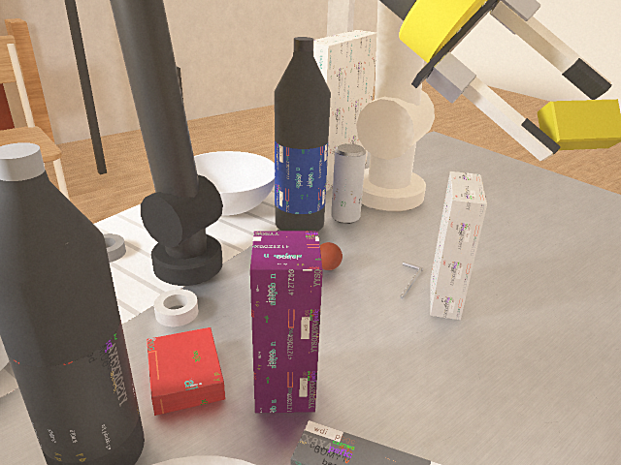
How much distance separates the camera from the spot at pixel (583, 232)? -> 91.1 centimeters or so.
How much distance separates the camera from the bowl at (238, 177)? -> 100.6 centimeters or so.
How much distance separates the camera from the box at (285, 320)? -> 48.1 centimeters or so.
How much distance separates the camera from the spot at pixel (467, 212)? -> 60.9 centimeters or so.
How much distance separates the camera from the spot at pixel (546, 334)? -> 66.8 centimeters or so.
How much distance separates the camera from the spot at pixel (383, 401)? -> 56.3 centimeters or so.
